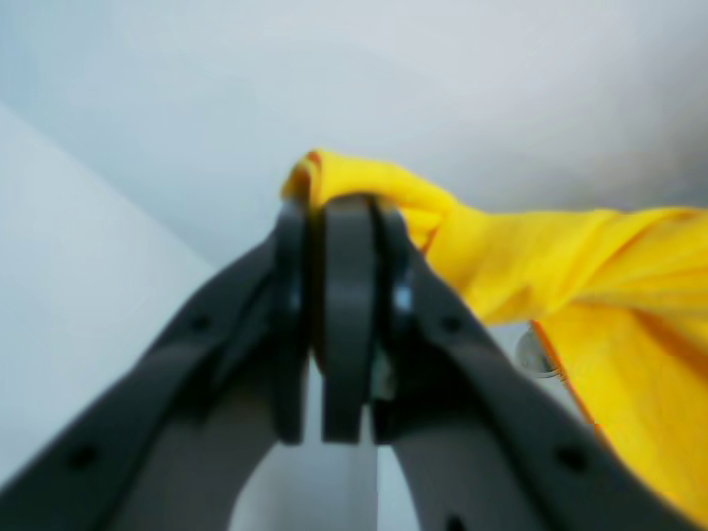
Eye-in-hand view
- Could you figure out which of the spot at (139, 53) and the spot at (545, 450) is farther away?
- The spot at (139, 53)
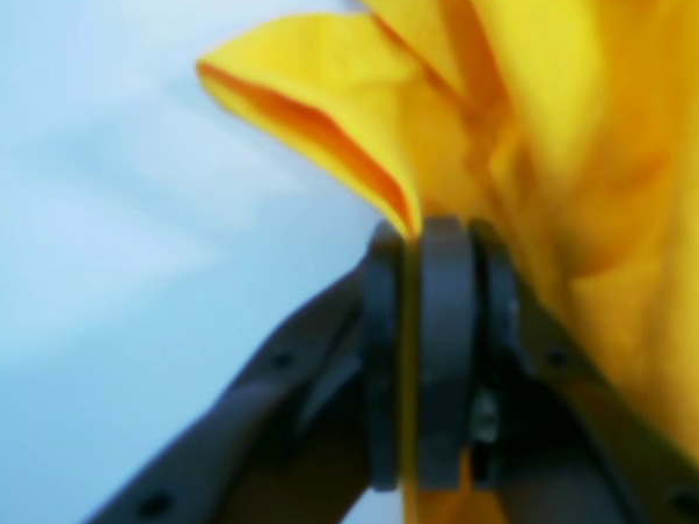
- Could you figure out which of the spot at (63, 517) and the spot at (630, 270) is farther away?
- The spot at (63, 517)
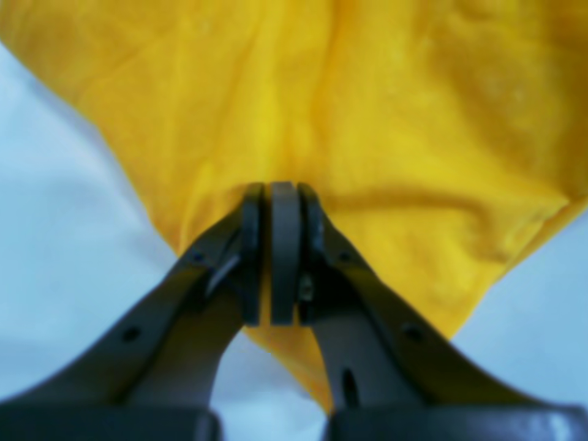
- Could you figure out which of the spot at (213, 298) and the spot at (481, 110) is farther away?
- The spot at (481, 110)
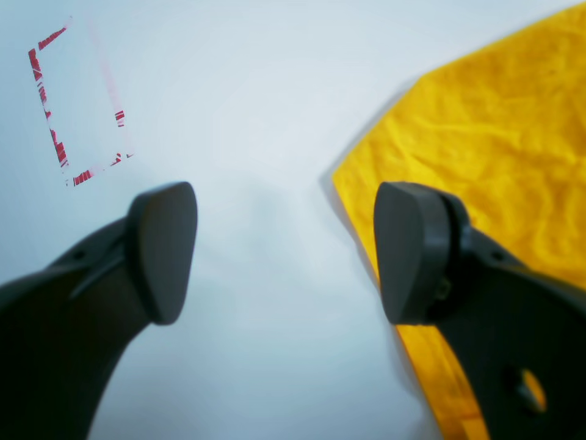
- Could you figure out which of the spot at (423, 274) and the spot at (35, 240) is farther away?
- The spot at (35, 240)
